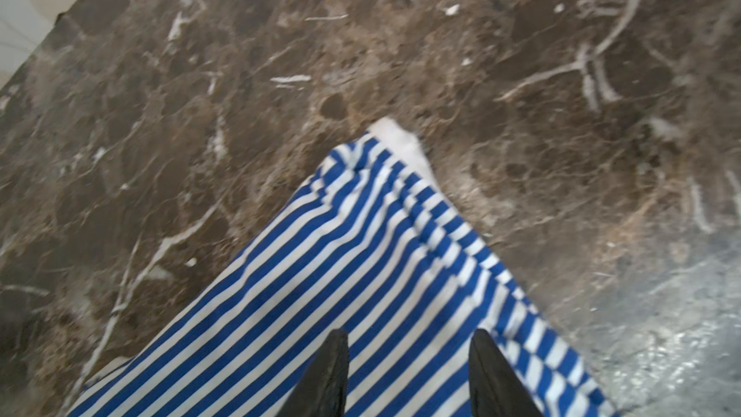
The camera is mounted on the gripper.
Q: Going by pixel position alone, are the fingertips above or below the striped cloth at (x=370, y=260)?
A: In the photo, the fingertips are below the striped cloth at (x=370, y=260).
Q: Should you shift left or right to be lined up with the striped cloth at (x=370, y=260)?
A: Going by the photo, left.
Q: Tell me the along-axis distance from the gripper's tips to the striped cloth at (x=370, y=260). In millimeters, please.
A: About 44 millimeters, forward only.
